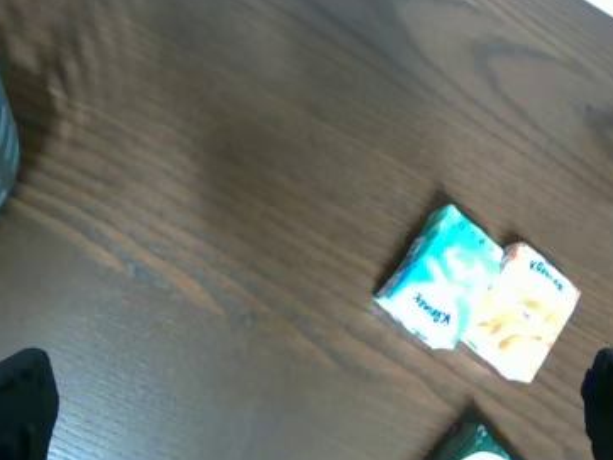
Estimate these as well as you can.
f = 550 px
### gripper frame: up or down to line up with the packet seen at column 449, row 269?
Down

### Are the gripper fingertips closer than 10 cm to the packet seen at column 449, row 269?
No

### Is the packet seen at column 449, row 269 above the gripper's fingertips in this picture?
Yes

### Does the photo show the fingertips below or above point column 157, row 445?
Above

